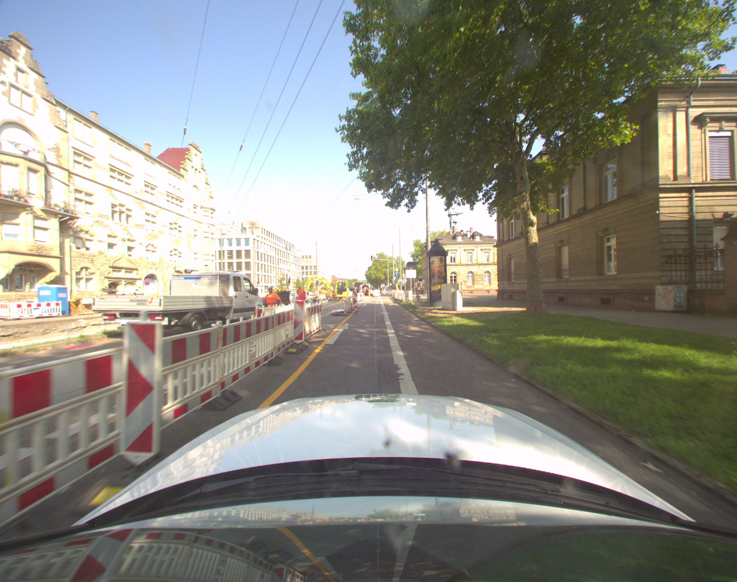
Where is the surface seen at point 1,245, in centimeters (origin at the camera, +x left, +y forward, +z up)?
(2727, 2021, 315)

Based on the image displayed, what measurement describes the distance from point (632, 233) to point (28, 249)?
39.7 meters

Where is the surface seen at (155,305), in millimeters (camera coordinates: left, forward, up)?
(6138, 7740, -444)

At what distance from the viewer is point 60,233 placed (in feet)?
79.2

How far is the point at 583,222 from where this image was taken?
1623cm

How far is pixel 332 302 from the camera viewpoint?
32404mm

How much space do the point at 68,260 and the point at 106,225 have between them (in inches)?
218

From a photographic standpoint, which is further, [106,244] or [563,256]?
[106,244]

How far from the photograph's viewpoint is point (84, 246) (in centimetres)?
2655

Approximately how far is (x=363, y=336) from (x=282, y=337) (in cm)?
328

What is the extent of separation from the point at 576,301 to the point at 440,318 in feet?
33.3

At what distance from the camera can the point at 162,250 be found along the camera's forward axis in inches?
1426

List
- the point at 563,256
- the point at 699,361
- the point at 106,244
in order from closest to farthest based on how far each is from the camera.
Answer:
the point at 699,361 → the point at 563,256 → the point at 106,244

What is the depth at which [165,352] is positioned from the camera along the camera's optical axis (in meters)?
2.34

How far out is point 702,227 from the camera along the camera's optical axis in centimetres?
1191

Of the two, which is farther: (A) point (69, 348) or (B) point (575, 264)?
(B) point (575, 264)

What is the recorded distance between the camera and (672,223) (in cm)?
1190

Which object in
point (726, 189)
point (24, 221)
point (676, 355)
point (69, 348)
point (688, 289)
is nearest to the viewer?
point (676, 355)

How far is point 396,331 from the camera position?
10.4 metres

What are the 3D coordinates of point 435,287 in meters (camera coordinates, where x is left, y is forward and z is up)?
(-4.76, 21.37, 0.15)

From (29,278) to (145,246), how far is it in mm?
12330

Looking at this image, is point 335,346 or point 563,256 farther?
point 563,256

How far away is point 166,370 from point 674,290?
16.3 meters
